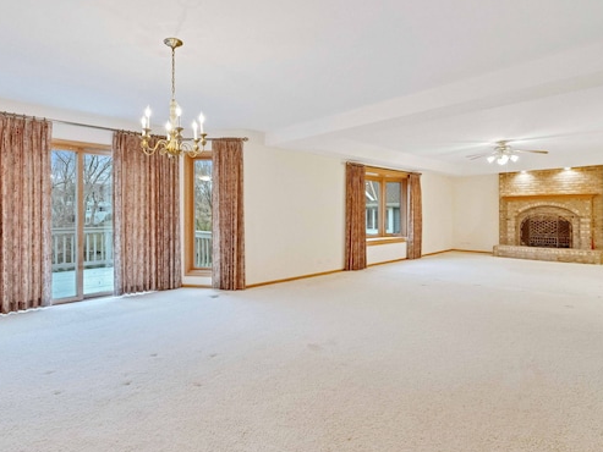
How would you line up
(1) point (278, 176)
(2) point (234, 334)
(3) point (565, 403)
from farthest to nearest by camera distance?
(1) point (278, 176)
(2) point (234, 334)
(3) point (565, 403)

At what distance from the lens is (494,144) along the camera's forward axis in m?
7.08

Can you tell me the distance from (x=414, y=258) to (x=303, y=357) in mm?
6891

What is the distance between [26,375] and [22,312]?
6.68ft

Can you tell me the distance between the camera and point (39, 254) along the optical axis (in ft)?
14.1

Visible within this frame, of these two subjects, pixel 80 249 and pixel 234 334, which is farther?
pixel 80 249

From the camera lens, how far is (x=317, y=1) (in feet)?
7.60

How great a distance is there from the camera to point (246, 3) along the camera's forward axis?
2.29 meters

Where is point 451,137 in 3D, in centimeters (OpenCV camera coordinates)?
(253, -151, 651)

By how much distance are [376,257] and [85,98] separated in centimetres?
652

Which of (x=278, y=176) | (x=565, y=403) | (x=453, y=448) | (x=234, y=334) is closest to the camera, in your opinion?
(x=453, y=448)

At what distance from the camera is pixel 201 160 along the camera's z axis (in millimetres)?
5973

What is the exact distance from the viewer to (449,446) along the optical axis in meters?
2.01

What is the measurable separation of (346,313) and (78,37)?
376 cm

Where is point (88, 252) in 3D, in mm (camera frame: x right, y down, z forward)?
(-3209, 395, 5387)

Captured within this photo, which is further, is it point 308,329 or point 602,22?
point 308,329

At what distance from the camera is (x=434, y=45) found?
118 inches

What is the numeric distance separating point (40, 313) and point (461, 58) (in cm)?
515

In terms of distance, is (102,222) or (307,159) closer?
(102,222)

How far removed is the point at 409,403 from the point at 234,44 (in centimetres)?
285

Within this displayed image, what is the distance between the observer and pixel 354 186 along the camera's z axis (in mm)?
7625

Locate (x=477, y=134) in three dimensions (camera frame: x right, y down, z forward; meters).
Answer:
(2.86, -1.50, 6.30)

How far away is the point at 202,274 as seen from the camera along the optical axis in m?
5.90
